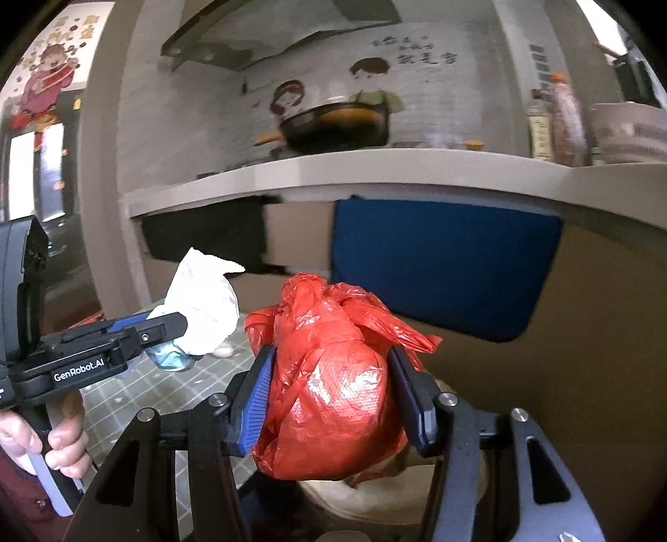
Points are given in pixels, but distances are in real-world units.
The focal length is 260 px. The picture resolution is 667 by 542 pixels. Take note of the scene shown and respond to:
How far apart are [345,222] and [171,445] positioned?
1.300ft

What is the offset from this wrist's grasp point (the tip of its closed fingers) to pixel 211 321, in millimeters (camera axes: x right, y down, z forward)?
(-83, -10, 31)

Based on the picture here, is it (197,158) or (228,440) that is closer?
(228,440)

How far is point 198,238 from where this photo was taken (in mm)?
608

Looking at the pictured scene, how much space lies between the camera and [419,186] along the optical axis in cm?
35.6

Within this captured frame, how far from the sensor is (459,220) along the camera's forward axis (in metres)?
0.336

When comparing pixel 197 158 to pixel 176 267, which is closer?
pixel 176 267

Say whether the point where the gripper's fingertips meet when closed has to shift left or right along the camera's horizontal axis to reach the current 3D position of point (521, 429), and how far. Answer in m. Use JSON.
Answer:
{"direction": "right", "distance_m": 0.060}

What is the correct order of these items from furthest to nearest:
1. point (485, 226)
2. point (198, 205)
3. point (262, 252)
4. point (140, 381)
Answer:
point (198, 205) > point (262, 252) > point (140, 381) > point (485, 226)

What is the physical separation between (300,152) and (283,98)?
1.774 feet

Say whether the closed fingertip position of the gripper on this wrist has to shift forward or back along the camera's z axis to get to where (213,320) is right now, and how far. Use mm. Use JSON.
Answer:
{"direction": "forward", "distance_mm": 31}

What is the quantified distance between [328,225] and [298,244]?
0.076 m

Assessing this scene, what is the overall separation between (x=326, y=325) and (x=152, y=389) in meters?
0.422

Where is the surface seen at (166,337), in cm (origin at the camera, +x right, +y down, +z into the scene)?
(-11.4, 3.8, 14.7)

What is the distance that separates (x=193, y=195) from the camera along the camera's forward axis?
21.67 inches

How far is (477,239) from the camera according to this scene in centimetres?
33.1

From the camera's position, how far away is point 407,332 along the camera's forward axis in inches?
4.94

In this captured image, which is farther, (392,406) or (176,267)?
(176,267)

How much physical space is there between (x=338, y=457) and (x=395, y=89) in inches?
41.15

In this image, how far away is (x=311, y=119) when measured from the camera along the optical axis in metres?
0.550

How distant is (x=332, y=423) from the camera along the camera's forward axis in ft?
0.284

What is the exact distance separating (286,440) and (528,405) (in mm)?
484

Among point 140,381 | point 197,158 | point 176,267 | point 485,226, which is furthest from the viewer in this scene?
point 197,158

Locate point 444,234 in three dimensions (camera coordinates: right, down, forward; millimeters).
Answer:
(168, -72, 353)

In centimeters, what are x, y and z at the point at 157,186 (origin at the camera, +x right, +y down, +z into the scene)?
(-77.3, -42.8, 88.9)

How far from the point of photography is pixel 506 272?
0.322m

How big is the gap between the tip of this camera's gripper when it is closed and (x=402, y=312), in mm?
322
